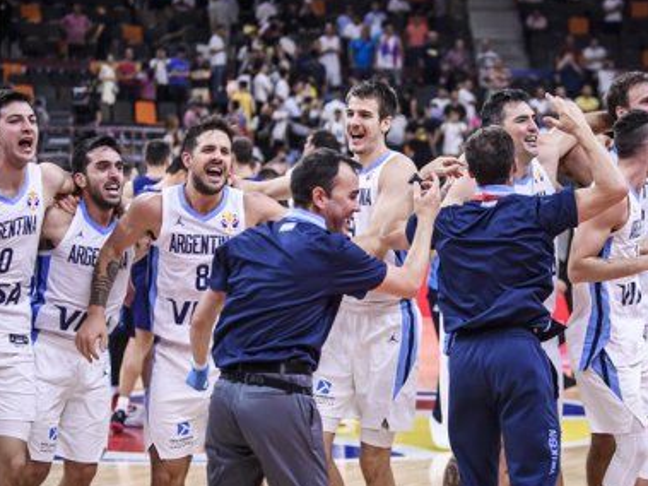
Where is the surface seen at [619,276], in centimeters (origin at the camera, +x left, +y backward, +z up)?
(-131, -626, -15)

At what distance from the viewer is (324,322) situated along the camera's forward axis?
5.42 metres

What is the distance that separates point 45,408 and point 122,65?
16.6 m

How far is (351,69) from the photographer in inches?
1003

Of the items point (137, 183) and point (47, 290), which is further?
point (137, 183)

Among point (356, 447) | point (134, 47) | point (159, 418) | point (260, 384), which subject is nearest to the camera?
point (260, 384)

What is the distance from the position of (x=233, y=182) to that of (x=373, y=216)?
1176mm

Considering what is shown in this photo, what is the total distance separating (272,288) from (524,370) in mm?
1173

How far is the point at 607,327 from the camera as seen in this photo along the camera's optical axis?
22.0 feet

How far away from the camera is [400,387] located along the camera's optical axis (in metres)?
6.73

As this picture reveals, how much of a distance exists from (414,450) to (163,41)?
14.8 metres

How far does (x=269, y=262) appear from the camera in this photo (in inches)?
209

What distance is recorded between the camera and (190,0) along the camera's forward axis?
25.9 m

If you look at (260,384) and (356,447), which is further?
(356,447)

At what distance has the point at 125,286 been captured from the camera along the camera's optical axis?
23.2 ft

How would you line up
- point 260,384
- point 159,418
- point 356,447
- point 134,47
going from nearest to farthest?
point 260,384, point 159,418, point 356,447, point 134,47

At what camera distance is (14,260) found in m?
6.68

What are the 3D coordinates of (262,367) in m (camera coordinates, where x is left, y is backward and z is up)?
(0.23, -5.25, -0.46)

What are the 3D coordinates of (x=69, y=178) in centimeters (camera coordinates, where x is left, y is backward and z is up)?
(124, -704, 31)

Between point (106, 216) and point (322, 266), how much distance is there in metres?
2.04

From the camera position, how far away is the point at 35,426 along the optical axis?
22.7 feet

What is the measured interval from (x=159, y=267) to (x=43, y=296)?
0.71 metres

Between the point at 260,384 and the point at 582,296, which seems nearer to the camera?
the point at 260,384
